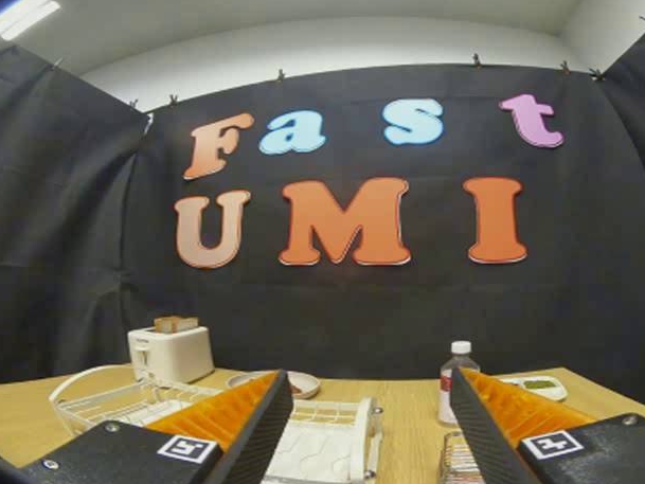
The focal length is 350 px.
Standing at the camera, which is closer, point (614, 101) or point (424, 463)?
point (424, 463)

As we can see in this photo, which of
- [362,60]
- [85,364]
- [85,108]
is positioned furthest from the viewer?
[362,60]

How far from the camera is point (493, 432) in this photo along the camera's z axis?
2.98 inches

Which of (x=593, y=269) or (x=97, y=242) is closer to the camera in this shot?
(x=593, y=269)

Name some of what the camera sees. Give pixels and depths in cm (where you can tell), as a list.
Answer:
- small dish (298, 381)
- white wire dish rack (329, 448)
- white toaster (171, 353): 60.9 cm
- small wire basket (459, 477)
- clear bottle (444, 409)

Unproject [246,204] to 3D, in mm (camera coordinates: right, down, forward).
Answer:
(-222, -123, 985)

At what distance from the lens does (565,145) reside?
0.76 meters

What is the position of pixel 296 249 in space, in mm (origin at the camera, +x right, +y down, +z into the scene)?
(-70, 22, 907)

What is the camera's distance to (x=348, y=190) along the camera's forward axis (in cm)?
90.4

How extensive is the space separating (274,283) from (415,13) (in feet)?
5.31

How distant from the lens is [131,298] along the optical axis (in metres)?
1.04

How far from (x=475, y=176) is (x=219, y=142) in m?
0.80

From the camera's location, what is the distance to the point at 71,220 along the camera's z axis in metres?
0.94

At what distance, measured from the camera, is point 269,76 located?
1.27m

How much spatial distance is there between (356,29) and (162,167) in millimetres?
1114

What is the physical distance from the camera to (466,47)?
1.19m

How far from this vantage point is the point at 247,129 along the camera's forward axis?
41.60 inches

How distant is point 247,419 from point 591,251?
3.005 ft
